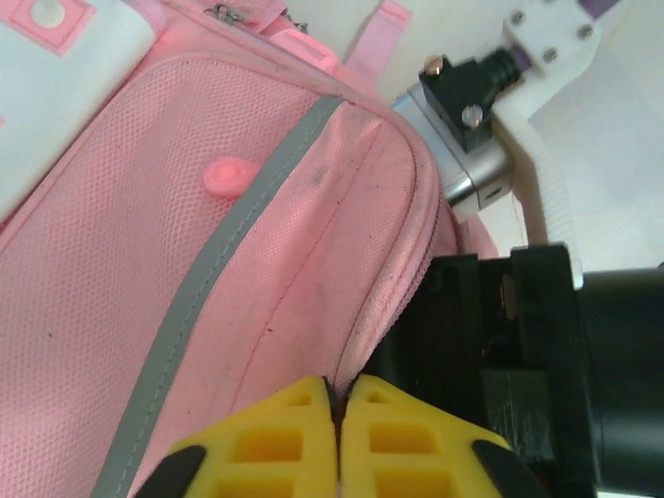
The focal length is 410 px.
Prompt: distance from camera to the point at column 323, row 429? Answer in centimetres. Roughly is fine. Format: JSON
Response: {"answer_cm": 7}

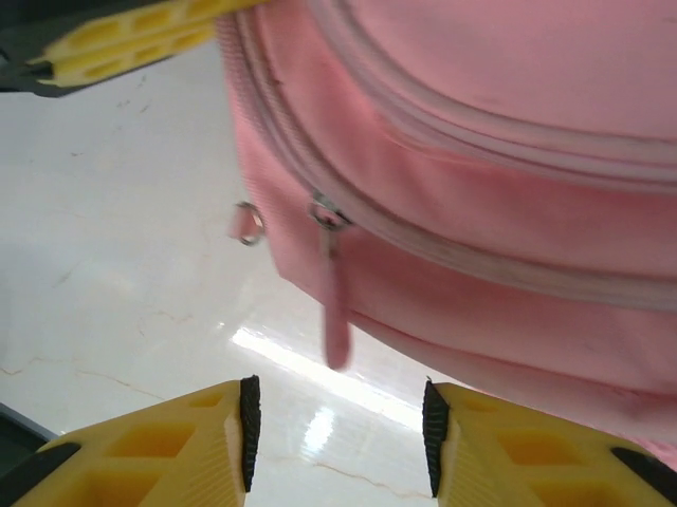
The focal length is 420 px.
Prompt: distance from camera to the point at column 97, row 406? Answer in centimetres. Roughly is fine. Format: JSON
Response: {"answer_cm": 25}

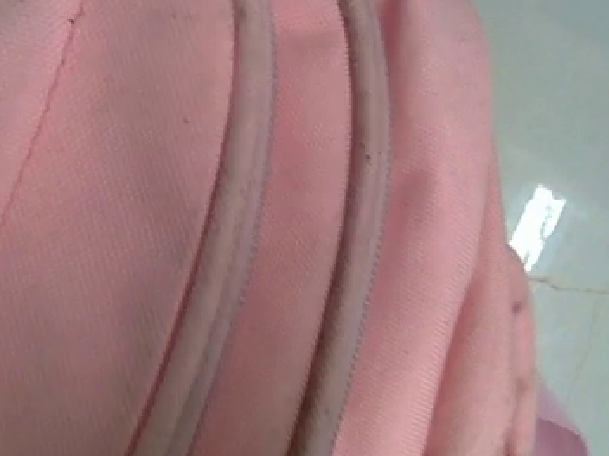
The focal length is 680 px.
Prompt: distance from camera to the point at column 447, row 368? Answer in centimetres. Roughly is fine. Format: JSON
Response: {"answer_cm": 15}

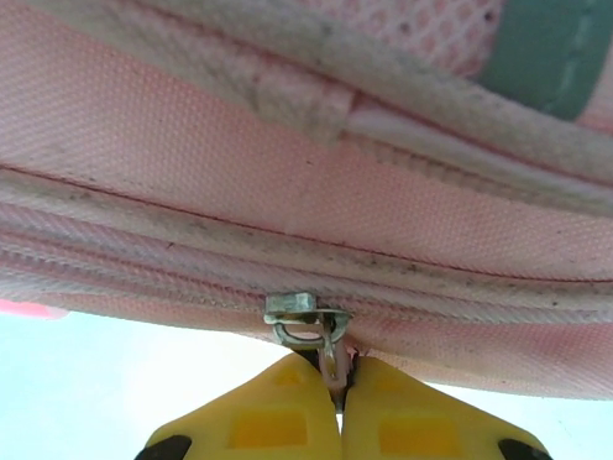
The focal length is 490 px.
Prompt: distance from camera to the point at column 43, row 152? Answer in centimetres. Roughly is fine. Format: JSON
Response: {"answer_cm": 7}

